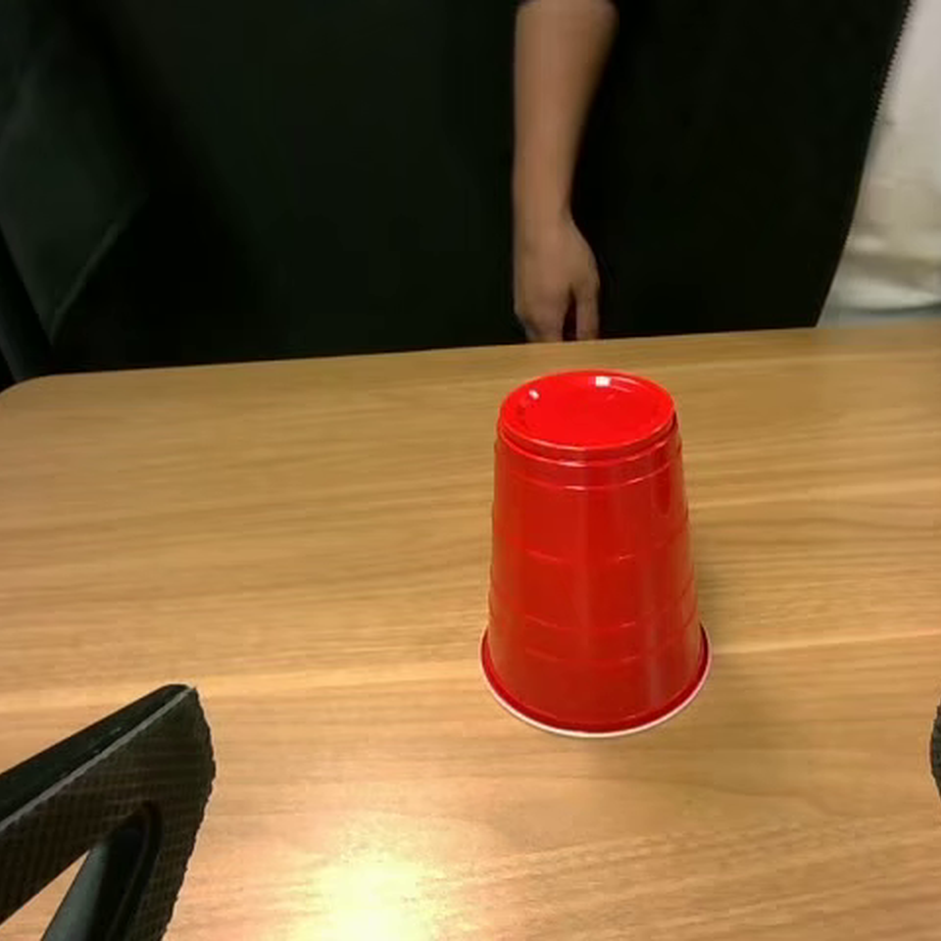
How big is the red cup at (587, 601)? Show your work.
Physical size ≈ 13.3 cm
Endpoints: (557, 376), (606, 733)
Size in pixels = √((606 - 557)² + (733 - 376)²) = 360 px
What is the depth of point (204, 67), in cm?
57.6
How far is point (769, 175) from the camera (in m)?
0.605
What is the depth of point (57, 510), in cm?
43.4
